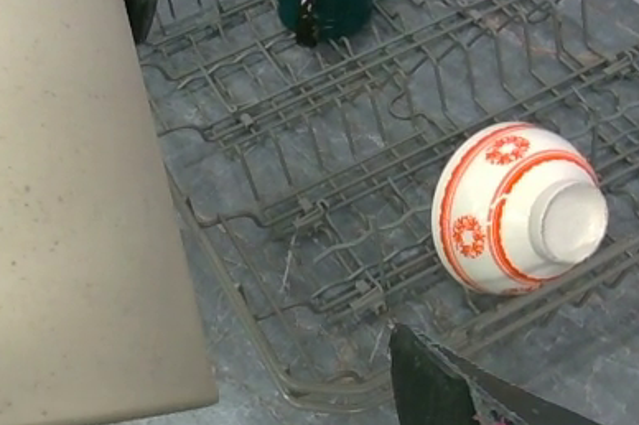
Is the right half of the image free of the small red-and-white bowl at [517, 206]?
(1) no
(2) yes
1

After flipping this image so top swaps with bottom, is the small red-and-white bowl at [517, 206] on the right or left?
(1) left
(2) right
2

